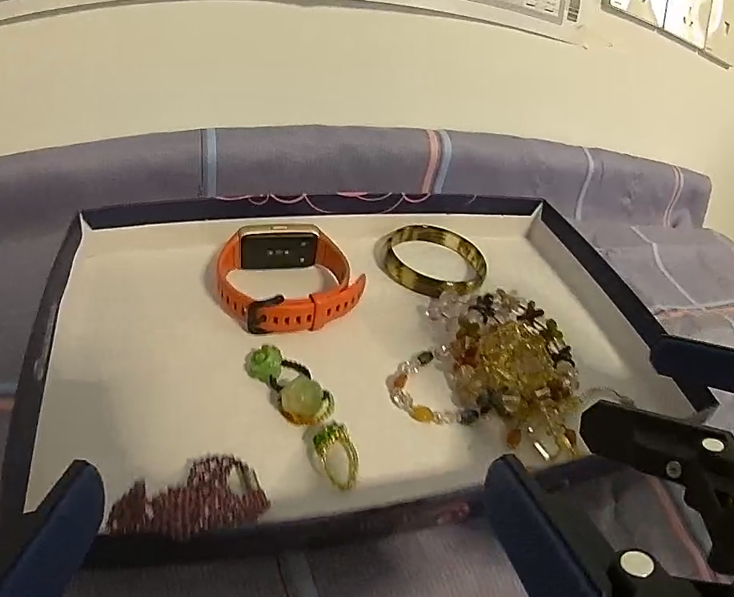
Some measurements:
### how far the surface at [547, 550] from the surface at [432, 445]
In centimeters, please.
Approximately 11.1cm.

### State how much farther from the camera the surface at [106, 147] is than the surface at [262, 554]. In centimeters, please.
Approximately 14.0cm.

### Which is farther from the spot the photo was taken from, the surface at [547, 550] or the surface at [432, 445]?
The surface at [432, 445].

